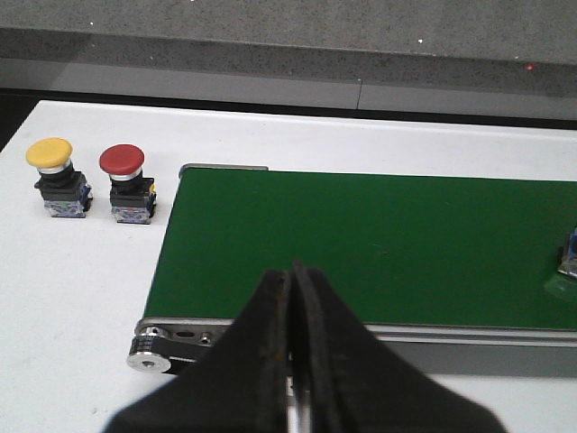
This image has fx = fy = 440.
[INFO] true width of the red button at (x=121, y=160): 3.7 centimetres
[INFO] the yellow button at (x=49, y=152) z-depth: 39.8 centimetres
